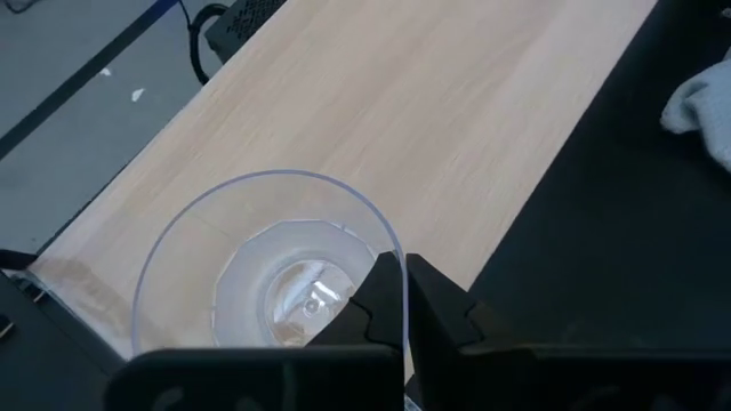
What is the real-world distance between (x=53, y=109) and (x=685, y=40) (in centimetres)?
179.4

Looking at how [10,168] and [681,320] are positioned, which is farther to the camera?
[10,168]

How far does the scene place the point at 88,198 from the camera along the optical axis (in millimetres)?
1249

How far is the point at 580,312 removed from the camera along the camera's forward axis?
0.324 meters

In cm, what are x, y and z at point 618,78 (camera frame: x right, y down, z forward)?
(26.3, -13.8, 38.5)

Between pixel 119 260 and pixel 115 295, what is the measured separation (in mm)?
18

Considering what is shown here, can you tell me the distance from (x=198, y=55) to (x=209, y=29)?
41.7 cm

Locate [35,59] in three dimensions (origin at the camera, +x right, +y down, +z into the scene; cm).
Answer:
(-127.9, -57.4, 140.7)

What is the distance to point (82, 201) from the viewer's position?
1.247 meters

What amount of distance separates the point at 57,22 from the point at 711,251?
6.772 ft

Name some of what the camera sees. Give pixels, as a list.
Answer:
- small clear glass cup (270, 274)

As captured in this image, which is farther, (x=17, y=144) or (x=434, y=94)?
(x=17, y=144)

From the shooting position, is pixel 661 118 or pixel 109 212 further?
pixel 661 118

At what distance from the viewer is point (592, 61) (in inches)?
9.01

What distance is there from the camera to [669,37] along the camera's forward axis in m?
0.397

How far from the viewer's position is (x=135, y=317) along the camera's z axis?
0.627 feet

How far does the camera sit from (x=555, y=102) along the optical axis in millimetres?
222

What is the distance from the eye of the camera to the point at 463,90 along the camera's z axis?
8.89 inches
